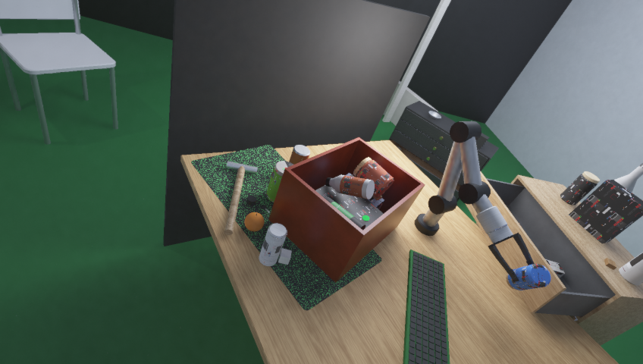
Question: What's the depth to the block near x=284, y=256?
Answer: 3.2 ft

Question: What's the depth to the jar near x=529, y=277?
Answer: 3.2 ft

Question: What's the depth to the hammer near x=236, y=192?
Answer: 3.7 ft

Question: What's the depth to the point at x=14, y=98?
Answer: 6.7 ft

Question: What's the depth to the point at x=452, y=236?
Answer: 4.5 ft

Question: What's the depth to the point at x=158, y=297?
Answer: 4.9 ft

